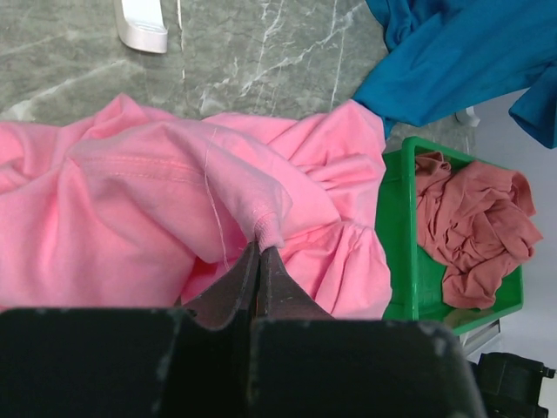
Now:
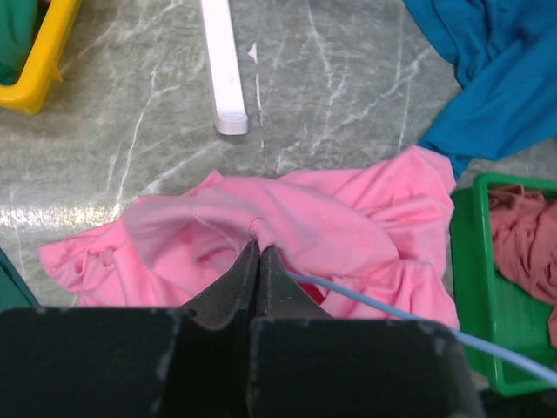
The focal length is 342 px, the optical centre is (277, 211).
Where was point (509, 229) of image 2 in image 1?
[421, 195]
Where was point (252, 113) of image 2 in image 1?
[171, 31]
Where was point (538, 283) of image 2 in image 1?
[438, 247]
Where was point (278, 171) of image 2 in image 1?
[203, 110]
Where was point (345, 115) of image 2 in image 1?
[280, 56]
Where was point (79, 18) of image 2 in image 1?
out of view
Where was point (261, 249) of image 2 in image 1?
on the gripper
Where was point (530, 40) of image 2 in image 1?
[449, 14]
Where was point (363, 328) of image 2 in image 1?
on the gripper
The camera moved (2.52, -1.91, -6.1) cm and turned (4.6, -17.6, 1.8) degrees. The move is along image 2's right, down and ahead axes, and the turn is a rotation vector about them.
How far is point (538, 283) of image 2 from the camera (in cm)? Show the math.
Same point in image 1: (438, 247)
Lens distortion: small
Corrected for the turn = (438, 247) rotated by (-4.6, 17.6, -1.8) degrees = (599, 279)
Parallax in x = 599 − 538 = 61 px
Pixels from centre = 599 − 277 = 322 px
Depth = (focal length × move right − pixels from centre × move ahead) / parallax = (342 × 2.52 − 322 × (-6.1)) / 61 = (861.84 − (-1964.2)) / 61 = 2826.04 / 61 = 46.3 cm
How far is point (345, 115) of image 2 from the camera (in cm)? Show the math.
Same point in image 1: (280, 56)
Lens distortion: small
Corrected for the turn = (280, 56) rotated by (-4.6, 17.6, -1.8) degrees = (382, 80)
Parallax in x = 382 − 345 = 37 px
Pixels from centre = 382 − 277 = 105 px
Depth = (focal length × move right − pixels from centre × move ahead) / parallax = (342 × 2.52 − 105 × (-6.1)) / 37 = (861.84 − (-640.5)) / 37 = 1502.34 / 37 = 40.6 cm
